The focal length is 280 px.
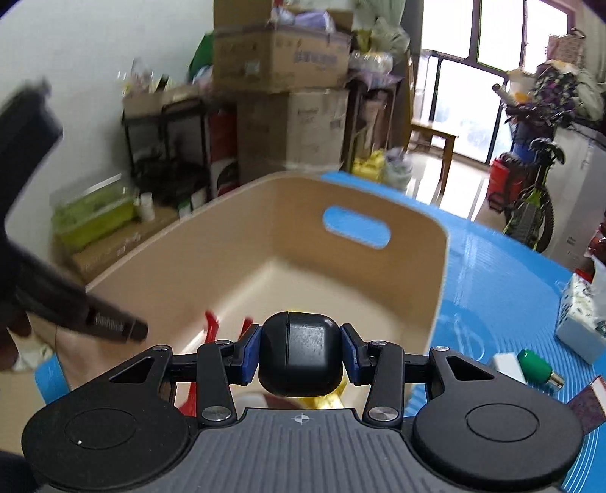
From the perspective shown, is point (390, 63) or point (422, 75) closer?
point (390, 63)

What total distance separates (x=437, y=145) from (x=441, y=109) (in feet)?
1.943

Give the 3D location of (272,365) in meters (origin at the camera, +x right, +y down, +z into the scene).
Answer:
(-0.013, 0.040, 0.110)

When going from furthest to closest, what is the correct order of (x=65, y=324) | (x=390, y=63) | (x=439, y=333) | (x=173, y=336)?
1. (x=390, y=63)
2. (x=439, y=333)
3. (x=173, y=336)
4. (x=65, y=324)

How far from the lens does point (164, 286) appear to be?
0.221 meters

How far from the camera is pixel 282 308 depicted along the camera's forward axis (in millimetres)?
312

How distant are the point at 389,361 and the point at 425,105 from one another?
124.07 inches

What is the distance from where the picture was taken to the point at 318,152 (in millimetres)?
1038

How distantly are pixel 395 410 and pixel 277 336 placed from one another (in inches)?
2.61

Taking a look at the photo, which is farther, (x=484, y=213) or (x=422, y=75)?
(x=422, y=75)

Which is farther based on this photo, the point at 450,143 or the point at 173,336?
the point at 450,143

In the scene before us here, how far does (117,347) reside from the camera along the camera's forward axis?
0.186 meters

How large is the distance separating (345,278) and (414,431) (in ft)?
0.956

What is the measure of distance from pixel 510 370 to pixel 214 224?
0.339 meters

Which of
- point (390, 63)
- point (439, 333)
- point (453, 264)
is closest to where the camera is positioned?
point (439, 333)

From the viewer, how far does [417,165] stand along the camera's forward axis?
81.19 inches

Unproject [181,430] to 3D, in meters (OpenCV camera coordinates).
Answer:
(-0.026, 0.034, 0.048)

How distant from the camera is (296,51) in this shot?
2.270 feet

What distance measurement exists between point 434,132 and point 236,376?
1.955 metres

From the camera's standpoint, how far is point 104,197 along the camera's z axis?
78.5cm

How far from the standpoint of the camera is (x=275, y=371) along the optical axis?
0.109m

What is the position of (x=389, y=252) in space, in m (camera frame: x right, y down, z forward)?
(0.094, -0.016, 0.299)

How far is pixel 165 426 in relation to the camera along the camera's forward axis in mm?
48
